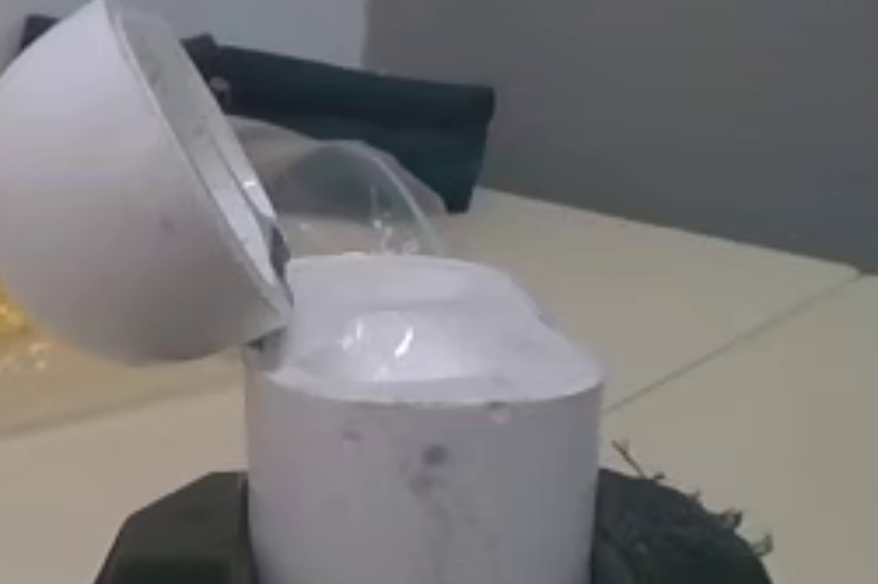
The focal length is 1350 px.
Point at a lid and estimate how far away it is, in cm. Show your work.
Pixel: (127, 229)
Edge pixels: (35, 42), (193, 358)
Size in pixels = sqrt((193 - 35)**2 + (358 - 42)**2) = 353 px
Physical size ~ 2.0 cm
Distance from the camera = focal length * physical size / size in pixels = 1350 * 2.0 / 353 = 7.6 cm
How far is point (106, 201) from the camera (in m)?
0.073
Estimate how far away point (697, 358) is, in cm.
54.1
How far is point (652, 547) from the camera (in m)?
0.077
